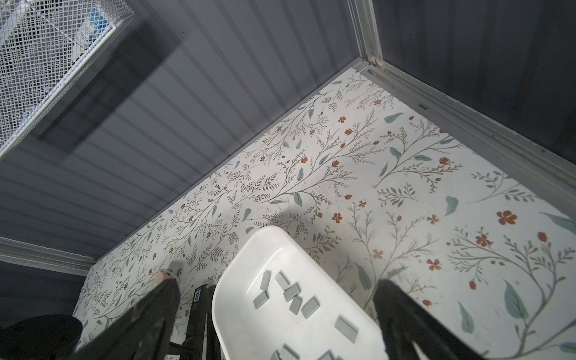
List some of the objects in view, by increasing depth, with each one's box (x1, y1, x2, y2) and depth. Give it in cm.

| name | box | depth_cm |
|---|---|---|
| gray rectangular block | [335, 317, 358, 344] | 25.7 |
| gray rectangular block | [301, 297, 319, 319] | 28.9 |
| gray rectangular block | [290, 296, 302, 315] | 30.3 |
| white plastic tray | [212, 226, 388, 360] | 30.6 |
| gray rectangular block | [284, 283, 301, 302] | 31.3 |
| gray rectangular block | [275, 272, 290, 291] | 33.2 |
| gray rectangular block | [253, 291, 268, 309] | 33.4 |
| gray rectangular block | [260, 271, 271, 291] | 35.1 |

